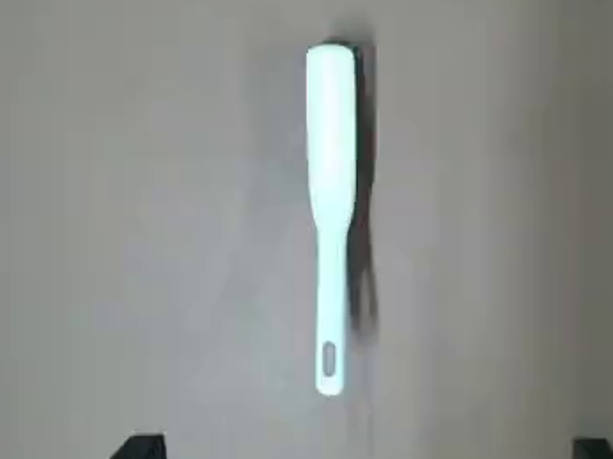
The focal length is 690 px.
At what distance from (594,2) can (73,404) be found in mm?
590

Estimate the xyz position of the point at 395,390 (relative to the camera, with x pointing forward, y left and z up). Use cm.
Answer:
(62.1, -8.2, -14.7)

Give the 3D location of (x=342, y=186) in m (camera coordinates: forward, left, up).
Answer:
(0.558, -0.031, 0.034)

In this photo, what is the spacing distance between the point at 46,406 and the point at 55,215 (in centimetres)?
18.1

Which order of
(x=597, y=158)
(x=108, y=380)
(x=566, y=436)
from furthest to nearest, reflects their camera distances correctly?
(x=108, y=380) > (x=566, y=436) > (x=597, y=158)

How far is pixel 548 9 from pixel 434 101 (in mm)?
122

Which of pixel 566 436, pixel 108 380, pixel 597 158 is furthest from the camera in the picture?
pixel 108 380

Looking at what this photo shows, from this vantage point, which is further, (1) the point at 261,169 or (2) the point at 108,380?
(2) the point at 108,380

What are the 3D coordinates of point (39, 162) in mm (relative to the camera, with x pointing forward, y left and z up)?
(650, 233, 60)

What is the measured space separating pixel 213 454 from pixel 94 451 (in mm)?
113

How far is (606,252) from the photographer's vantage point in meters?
0.570

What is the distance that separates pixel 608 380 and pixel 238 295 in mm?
342

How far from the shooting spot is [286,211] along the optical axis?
617mm

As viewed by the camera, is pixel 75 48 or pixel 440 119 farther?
pixel 75 48

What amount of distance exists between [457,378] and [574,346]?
0.356 feet

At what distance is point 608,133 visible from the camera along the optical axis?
55.6 centimetres

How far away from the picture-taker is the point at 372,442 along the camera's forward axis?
63.1cm

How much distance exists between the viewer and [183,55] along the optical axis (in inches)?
24.18

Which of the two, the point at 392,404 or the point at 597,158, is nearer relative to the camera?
the point at 597,158

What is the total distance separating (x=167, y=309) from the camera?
2.128ft

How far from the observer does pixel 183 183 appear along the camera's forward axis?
63.0 centimetres

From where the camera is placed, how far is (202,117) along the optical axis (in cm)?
61.9

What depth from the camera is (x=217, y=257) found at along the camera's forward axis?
0.634 meters
